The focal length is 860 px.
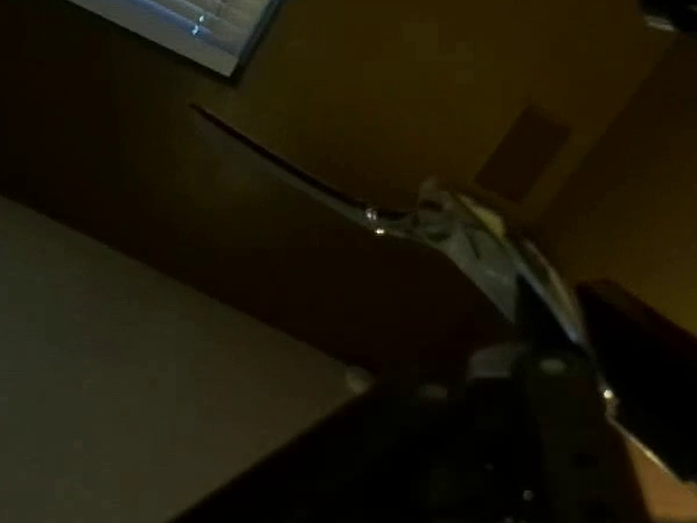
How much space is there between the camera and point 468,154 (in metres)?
2.474

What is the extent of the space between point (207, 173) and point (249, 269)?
0.351 m

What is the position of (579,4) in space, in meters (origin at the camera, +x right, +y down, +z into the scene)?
(0.623, -0.694, 2.234)

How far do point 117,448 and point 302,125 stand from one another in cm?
97.7

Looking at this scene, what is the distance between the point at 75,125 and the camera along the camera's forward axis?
237.7 centimetres

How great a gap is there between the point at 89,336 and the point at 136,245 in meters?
0.433

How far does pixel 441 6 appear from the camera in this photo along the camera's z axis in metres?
2.240

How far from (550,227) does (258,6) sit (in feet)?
3.417

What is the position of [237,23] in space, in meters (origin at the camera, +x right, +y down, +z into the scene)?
(-0.289, -0.627, 2.264)

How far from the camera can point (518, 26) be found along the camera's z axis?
2.266m

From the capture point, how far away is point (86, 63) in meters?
2.280

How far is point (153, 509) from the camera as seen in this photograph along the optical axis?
1.970m

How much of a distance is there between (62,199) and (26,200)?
97mm

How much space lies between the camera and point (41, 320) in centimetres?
219.0

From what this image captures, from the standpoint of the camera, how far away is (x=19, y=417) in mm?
1936

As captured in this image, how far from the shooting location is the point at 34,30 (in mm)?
2224

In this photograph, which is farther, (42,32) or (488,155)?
(488,155)

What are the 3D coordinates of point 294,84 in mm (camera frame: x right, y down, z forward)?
(-144, -485, 2344)

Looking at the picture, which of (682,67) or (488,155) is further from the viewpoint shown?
(488,155)

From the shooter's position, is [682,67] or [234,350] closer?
[682,67]

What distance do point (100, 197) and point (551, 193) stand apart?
1323 millimetres
